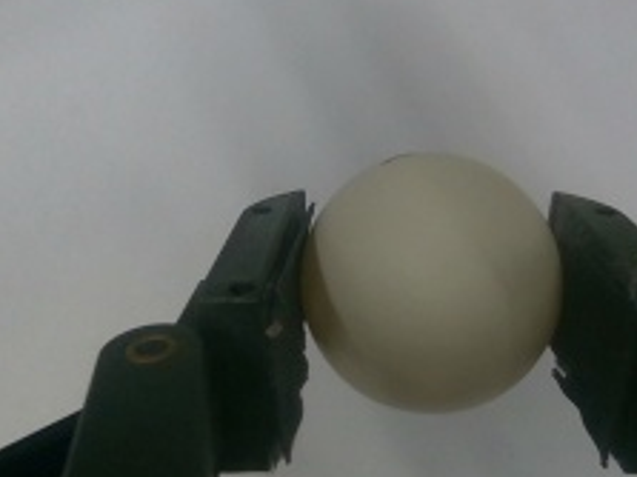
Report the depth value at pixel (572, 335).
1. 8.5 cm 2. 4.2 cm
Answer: 1. 8.5 cm
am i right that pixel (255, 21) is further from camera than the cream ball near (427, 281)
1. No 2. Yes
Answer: 2. Yes
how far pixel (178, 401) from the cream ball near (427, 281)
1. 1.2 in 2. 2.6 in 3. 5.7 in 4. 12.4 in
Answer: 1. 1.2 in
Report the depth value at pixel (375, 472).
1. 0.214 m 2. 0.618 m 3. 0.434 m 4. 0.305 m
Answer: 1. 0.214 m
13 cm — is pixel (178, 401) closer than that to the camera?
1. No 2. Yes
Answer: 2. Yes
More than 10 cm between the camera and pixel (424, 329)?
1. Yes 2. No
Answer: 2. No
